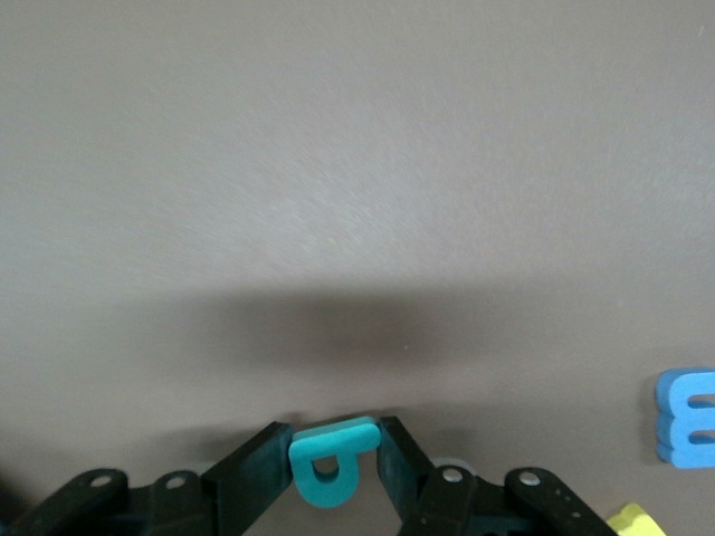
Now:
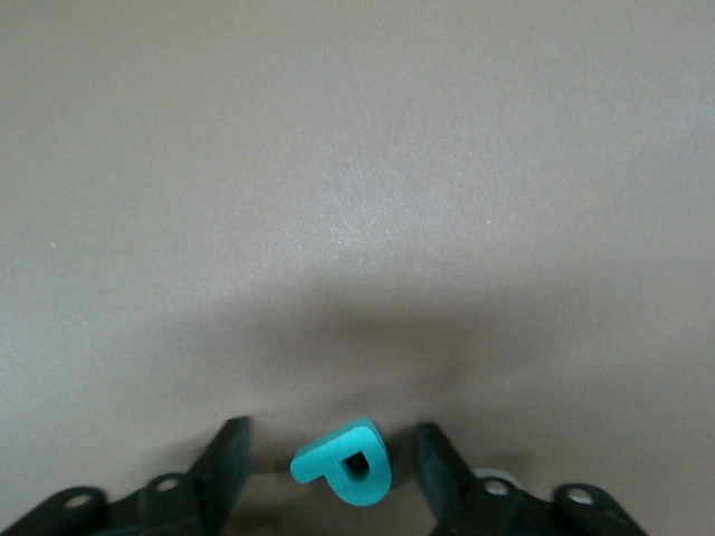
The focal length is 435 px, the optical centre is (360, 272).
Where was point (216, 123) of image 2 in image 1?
[100, 93]
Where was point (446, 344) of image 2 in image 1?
[269, 342]
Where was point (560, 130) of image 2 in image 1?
[412, 174]
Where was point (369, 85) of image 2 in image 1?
[250, 93]
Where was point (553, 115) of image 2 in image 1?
[409, 160]
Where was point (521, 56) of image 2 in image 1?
[393, 100]
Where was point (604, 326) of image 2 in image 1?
[412, 355]
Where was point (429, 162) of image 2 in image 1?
[289, 176]
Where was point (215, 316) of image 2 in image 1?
[63, 272]
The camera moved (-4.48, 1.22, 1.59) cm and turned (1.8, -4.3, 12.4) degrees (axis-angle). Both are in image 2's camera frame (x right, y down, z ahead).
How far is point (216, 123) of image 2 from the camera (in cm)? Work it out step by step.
Same point in image 1: (100, 93)
Lens distortion: small
With the camera's turn undone = (100, 93) rotated by (-1.8, 4.3, -12.4) degrees = (116, 169)
Disparity in x = 116 − 216 = -100 px
Pixels from centre = 116 − 360 = -244 px
Depth = (focal length × move right − pixels from centre × move ahead) / disparity = (435 × (-4.48) − (-244) × 1.59) / (-100) = (-1948.8 − (-387.96)) / (-100) = -1560.84 / (-100) = 15.6 cm
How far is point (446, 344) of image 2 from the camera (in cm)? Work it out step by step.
Same point in image 1: (269, 342)
Lens distortion: small
With the camera's turn undone = (269, 342) rotated by (-1.8, 4.3, -12.4) degrees = (320, 369)
Disparity in x = 320 − 446 = -126 px
Pixels from centre = 320 − 360 = -40 px
Depth = (focal length × move right − pixels from centre × move ahead) / disparity = (435 × (-4.48) − (-40) × 1.59) / (-126) = (-1948.8 − (-63.6)) / (-126) = -1885.2 / (-126) = 15.0 cm
